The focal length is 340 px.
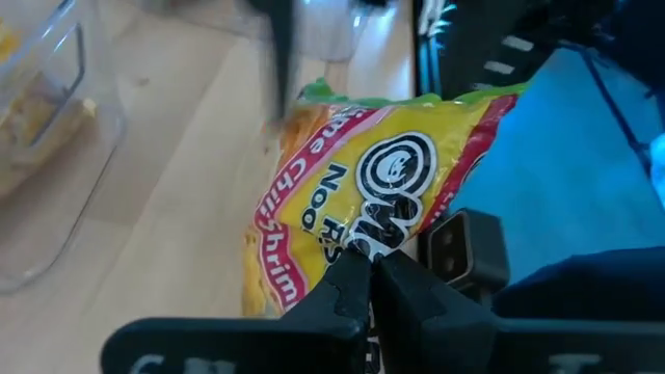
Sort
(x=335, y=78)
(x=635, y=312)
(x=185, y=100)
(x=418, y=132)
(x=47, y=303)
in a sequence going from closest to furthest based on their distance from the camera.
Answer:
(x=418, y=132)
(x=47, y=303)
(x=185, y=100)
(x=335, y=78)
(x=635, y=312)

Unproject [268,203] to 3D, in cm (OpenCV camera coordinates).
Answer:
(-2.6, 0.5, 12.8)

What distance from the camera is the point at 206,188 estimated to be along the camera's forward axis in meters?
0.240

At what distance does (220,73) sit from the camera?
0.308 meters

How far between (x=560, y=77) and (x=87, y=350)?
2774mm

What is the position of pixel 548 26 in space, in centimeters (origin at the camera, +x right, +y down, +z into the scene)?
(31.4, -24.2, 49.1)

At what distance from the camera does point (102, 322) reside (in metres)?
0.181

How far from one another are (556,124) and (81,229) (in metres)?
2.272

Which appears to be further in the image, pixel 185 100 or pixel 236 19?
pixel 236 19

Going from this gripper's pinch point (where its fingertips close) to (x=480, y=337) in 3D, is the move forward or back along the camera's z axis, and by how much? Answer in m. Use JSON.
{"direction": "back", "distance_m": 0.070}

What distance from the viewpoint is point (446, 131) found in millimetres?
99

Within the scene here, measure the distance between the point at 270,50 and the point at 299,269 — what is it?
0.089 m

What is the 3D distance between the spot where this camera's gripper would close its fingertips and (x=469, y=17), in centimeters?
11.3

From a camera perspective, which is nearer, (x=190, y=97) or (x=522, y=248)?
(x=190, y=97)

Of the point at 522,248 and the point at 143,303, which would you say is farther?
the point at 522,248

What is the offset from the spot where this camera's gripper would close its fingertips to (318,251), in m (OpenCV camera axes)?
(-0.016, 0.001, 0.003)

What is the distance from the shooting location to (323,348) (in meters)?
0.035

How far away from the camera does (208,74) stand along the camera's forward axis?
30.3 centimetres

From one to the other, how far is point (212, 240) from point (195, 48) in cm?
20.2

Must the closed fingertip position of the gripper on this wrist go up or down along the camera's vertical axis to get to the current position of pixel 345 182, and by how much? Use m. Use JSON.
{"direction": "up", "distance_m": 0.022}

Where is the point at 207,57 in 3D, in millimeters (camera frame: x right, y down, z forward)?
(-121, -125, 315)

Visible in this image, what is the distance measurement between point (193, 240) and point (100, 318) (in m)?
0.063

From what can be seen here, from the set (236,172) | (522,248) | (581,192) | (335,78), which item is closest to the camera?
(236,172)

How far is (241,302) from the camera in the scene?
203 millimetres

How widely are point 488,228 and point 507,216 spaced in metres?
1.411

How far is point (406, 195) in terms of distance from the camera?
3.80 inches

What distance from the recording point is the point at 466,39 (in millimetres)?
153
